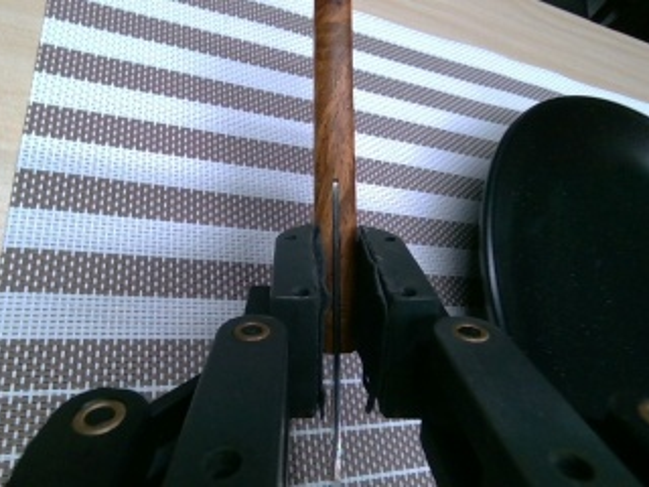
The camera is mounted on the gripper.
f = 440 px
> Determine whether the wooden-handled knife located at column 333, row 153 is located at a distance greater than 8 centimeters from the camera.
Yes
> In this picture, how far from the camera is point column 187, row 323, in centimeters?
From the viewpoint of this photo, point column 187, row 323 is 11.5 centimeters away.
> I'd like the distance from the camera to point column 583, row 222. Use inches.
Measured from the camera, point column 583, row 222 is 7.6 inches away.
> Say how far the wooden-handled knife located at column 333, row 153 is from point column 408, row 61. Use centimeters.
Going straight from the wooden-handled knife located at column 333, row 153 to point column 408, row 61 covers 12.7 centimeters.
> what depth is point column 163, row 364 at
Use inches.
From where the picture was taken, point column 163, row 364 is about 4.3 inches away.
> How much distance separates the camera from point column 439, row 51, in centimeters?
The distance from the camera to point column 439, row 51 is 21.8 centimeters.
